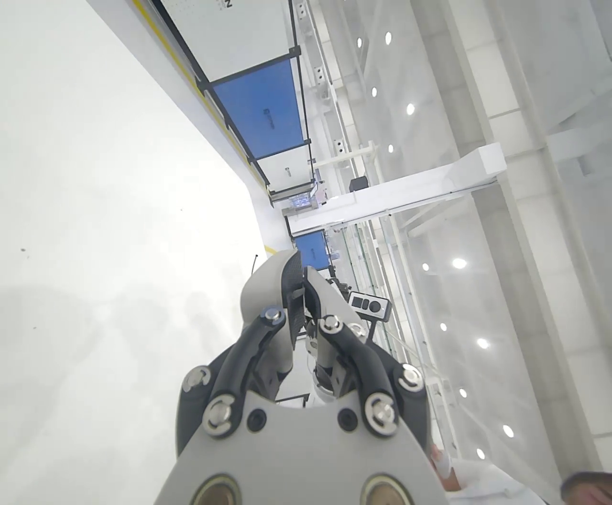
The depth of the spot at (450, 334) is 353.5 cm.
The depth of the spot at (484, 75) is 189.4 cm.
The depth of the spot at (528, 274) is 216.6 cm.
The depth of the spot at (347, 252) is 457.7 cm.
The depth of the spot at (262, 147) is 219.9 cm.
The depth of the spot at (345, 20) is 366.3 cm.
